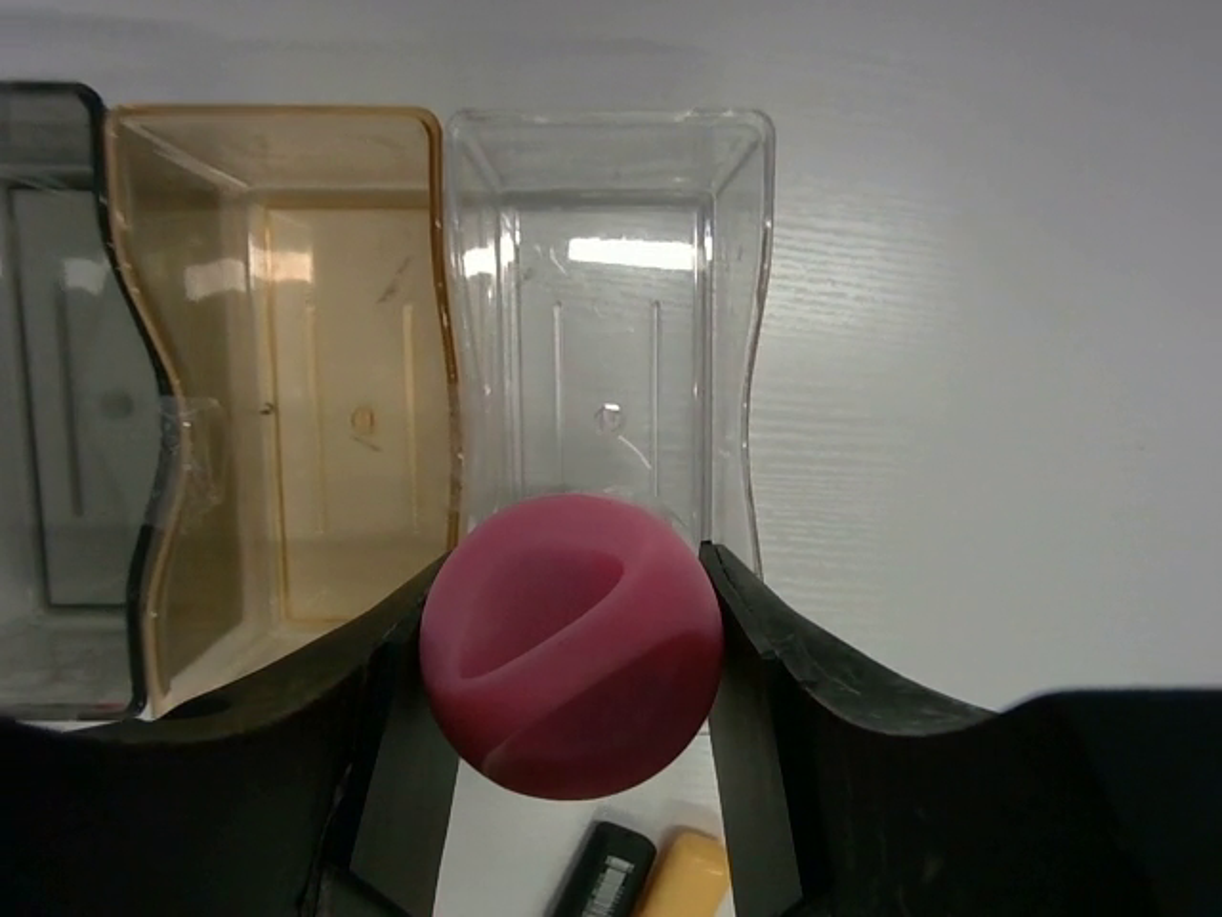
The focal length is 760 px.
What's the grasp width for the pink-capped tube located at [569, 644]? Answer in centimetres.
around 4.2 centimeters
What's the depth to the pink-capped tube located at [569, 644]? Answer in centimetres.
around 9.9 centimeters
